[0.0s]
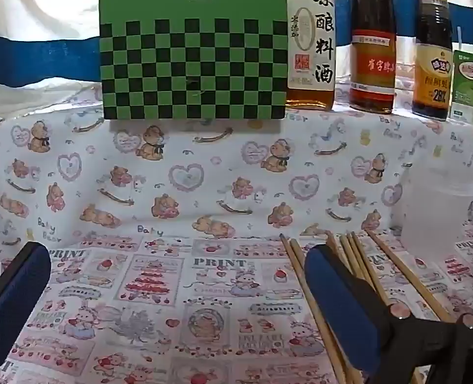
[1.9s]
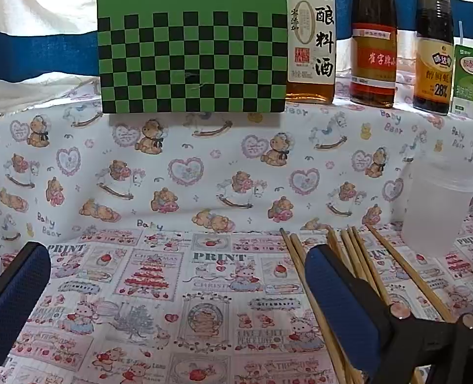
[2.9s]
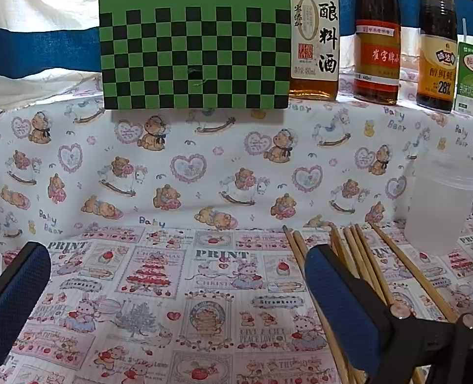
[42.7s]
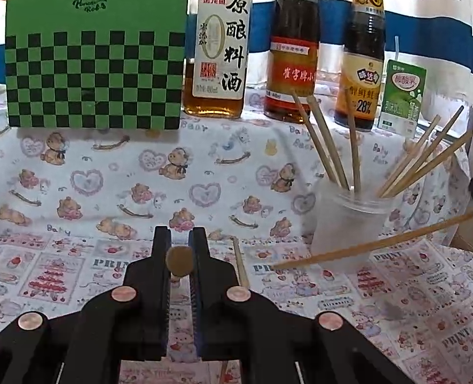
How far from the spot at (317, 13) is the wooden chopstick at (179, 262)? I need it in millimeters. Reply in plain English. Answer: The Euclidean distance from the wooden chopstick at (179, 262) to the spot at (317, 13) measures 347 mm.
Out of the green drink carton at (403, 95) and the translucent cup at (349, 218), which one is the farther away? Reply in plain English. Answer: In this photo, of the green drink carton at (403, 95) and the translucent cup at (349, 218), the more distant one is the green drink carton.
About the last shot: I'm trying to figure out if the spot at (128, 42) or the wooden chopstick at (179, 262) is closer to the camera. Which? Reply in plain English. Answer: Of the spot at (128, 42) and the wooden chopstick at (179, 262), the shallower in depth is the wooden chopstick at (179, 262).
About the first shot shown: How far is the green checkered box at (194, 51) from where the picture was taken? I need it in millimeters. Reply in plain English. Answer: The estimated depth of the green checkered box at (194, 51) from the camera is 241 mm.
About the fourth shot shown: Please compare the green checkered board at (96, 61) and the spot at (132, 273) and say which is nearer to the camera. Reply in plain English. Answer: In the comparison between the green checkered board at (96, 61) and the spot at (132, 273), the closer to the camera is the spot at (132, 273).
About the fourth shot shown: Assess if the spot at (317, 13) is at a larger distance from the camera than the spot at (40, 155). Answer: Yes
